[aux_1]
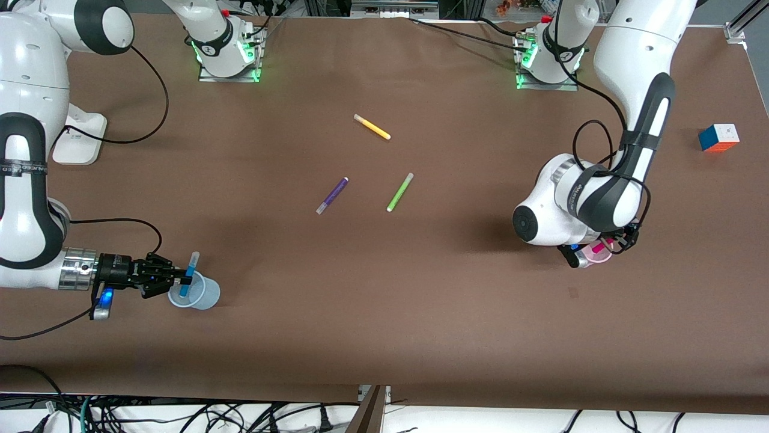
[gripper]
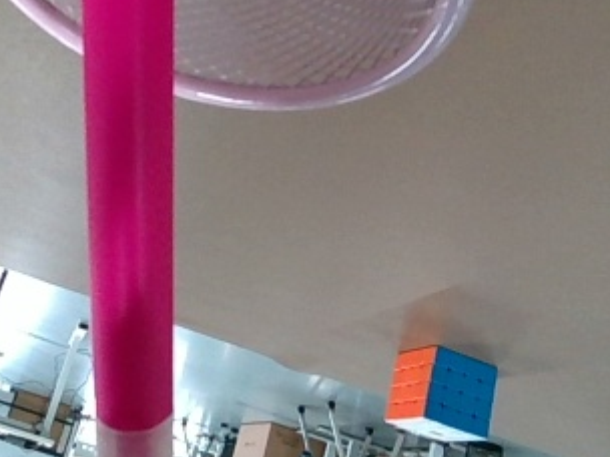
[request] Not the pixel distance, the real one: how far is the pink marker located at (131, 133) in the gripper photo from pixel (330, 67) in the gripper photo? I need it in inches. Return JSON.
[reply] {"estimate_in": 2.3}
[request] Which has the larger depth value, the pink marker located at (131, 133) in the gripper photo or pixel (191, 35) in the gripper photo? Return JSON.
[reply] {"estimate": "pixel (191, 35) in the gripper photo"}
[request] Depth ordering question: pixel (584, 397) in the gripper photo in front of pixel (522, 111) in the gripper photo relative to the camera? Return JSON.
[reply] {"estimate": false}
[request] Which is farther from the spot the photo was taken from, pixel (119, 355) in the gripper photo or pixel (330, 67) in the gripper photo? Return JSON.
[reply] {"estimate": "pixel (330, 67) in the gripper photo"}
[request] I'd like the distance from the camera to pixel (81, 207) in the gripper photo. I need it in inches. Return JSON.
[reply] {"estimate_in": 20.6}
